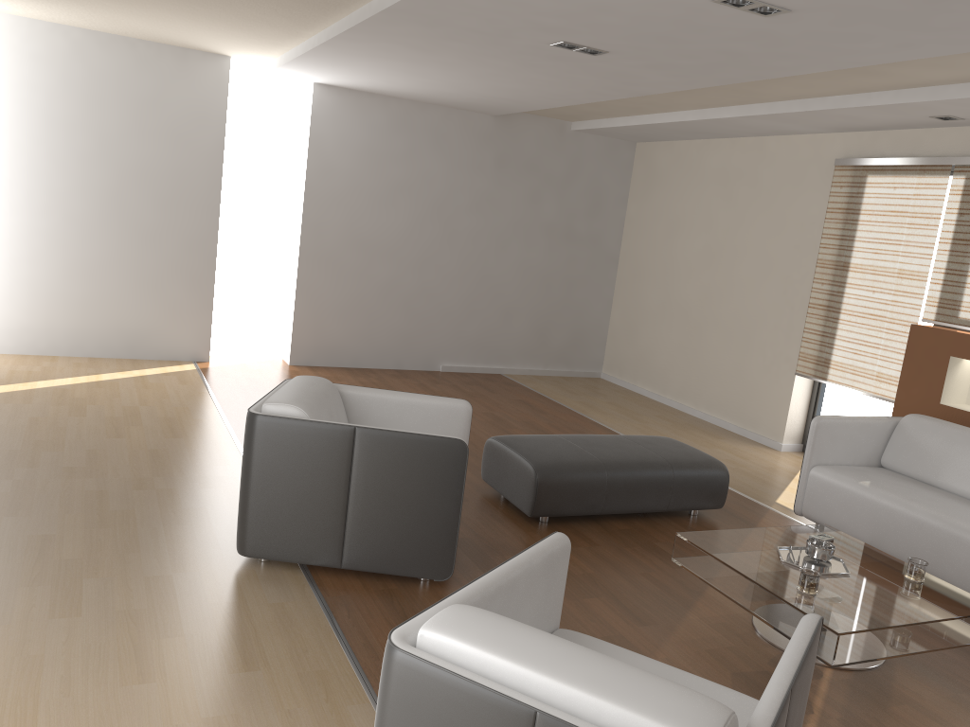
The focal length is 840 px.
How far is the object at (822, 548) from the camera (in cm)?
355.3
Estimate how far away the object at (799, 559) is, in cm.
351.3
